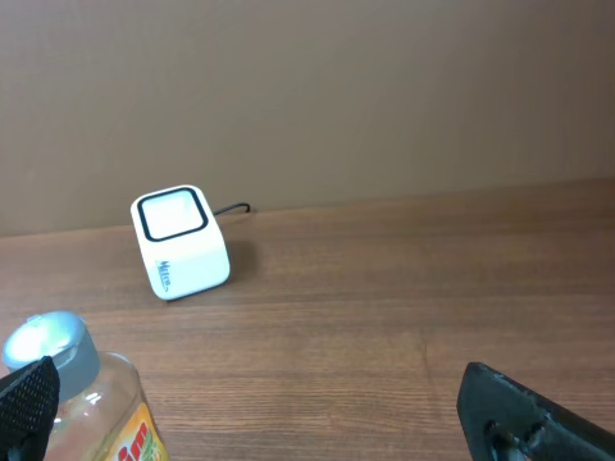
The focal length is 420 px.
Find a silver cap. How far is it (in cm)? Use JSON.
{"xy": [53, 334], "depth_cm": 16.0}
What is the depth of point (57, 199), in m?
0.67
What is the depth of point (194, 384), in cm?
34.4
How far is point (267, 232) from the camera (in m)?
0.57
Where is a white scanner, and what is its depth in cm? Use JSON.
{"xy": [181, 242], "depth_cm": 45.1}
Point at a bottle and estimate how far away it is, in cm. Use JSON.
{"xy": [104, 429], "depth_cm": 16.9}
